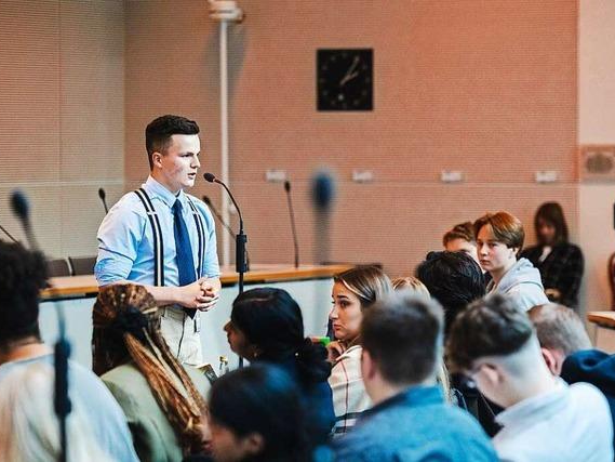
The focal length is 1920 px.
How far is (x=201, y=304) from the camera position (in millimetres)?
6784

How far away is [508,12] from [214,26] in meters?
2.28

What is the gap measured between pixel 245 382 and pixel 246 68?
37.4ft

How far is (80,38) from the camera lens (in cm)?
1410

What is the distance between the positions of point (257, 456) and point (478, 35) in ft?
36.2

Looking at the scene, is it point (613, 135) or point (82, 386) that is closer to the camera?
point (82, 386)

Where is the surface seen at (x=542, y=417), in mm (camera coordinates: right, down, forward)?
(479, 380, 3927)

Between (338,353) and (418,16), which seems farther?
(418,16)

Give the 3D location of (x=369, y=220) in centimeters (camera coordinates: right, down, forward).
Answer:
(47, -8, 1451)

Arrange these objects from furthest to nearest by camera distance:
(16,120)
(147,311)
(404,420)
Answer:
1. (16,120)
2. (147,311)
3. (404,420)

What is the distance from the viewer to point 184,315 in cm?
687

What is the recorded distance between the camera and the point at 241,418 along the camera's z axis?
11.0 feet

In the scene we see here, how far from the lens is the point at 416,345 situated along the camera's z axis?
3.68m

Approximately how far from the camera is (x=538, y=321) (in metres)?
4.55

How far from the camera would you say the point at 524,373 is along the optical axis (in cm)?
391

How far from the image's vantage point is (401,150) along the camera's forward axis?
14.4 metres

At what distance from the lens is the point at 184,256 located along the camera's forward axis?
700 centimetres

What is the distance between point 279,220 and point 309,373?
9729mm

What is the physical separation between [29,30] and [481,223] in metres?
5.82

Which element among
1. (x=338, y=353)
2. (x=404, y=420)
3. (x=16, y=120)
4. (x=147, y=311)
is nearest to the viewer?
(x=404, y=420)

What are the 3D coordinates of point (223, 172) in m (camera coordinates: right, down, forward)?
(-0.64, -0.44, 14.63)

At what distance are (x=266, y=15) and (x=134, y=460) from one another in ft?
35.0

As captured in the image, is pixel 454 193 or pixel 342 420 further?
pixel 454 193
